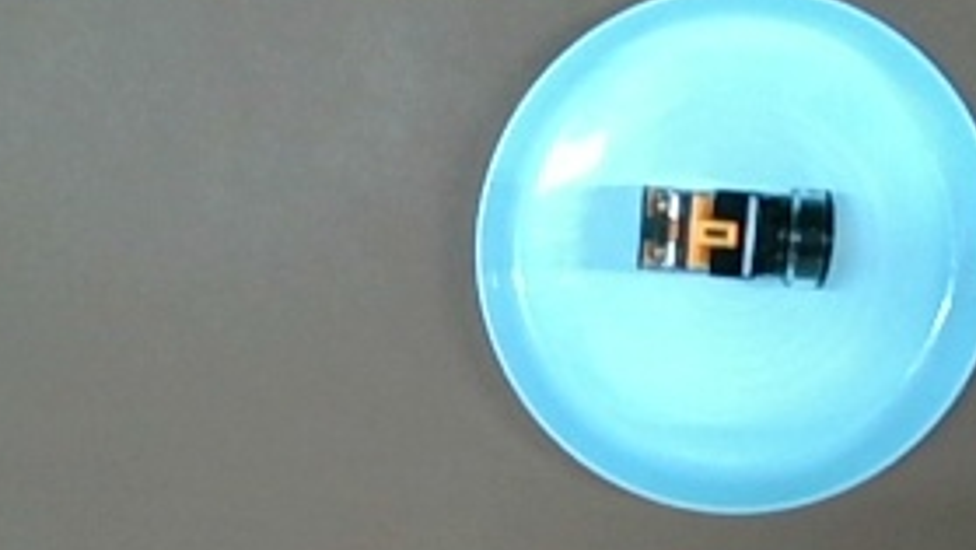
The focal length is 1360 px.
The physical width of the plate comes out to 18.7 cm.
The plate has a depth from the camera of 49.9 cm.
A string stretched from the plate @ [718, 397] to the switch @ [739, 236] would measure 6.7 cm.
